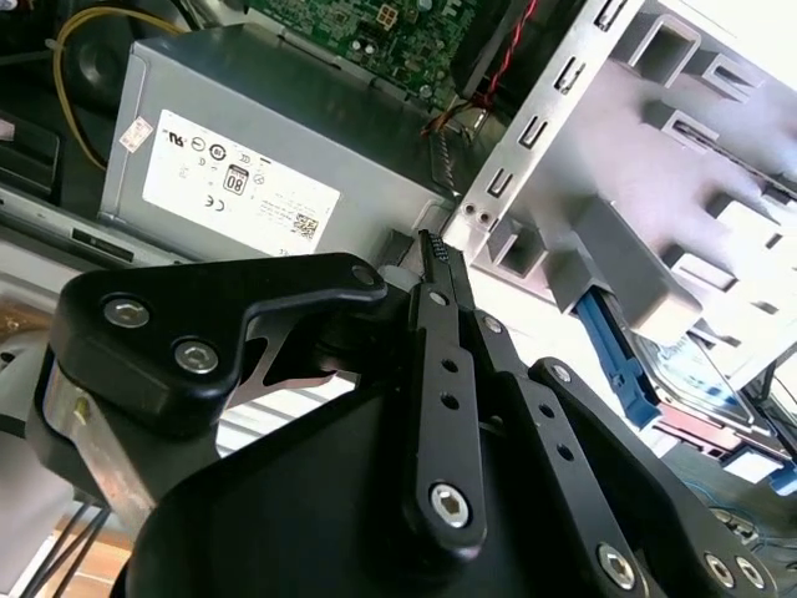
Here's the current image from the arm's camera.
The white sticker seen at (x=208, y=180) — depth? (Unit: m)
0.209 metres from the camera.
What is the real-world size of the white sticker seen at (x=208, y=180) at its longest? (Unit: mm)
About 77 millimetres, I think.
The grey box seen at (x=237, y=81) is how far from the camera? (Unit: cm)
Close to 20.0 centimetres.
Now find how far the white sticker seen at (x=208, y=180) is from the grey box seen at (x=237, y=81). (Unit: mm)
Somewhere around 42 millimetres.
